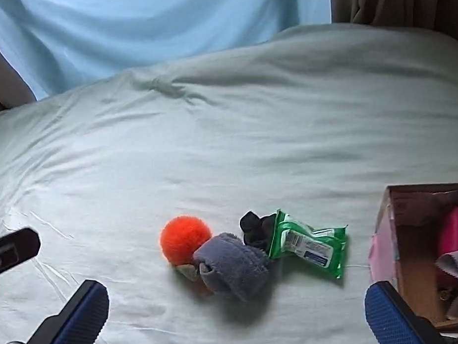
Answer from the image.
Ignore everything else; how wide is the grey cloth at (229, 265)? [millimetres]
96mm
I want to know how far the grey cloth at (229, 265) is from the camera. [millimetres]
360mm
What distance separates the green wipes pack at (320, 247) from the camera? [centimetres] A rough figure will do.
38cm
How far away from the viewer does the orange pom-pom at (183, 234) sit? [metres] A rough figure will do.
0.41m
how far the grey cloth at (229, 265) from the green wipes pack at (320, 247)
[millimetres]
123mm
